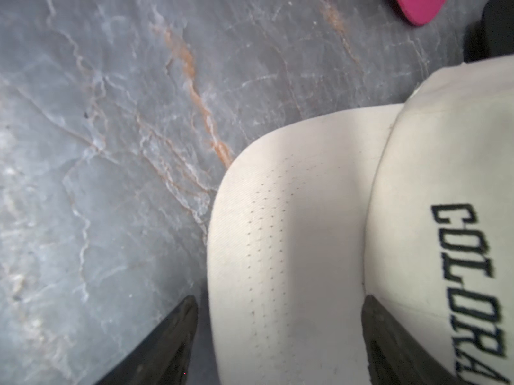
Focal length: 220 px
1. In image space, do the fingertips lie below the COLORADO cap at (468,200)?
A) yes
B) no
A)
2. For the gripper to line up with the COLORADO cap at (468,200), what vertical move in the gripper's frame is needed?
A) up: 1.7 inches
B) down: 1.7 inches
A)
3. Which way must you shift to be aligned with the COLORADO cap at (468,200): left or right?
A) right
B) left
A)
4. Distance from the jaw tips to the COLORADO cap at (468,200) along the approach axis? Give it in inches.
0.6 inches.
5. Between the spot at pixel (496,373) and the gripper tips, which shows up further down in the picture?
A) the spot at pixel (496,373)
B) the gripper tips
A)
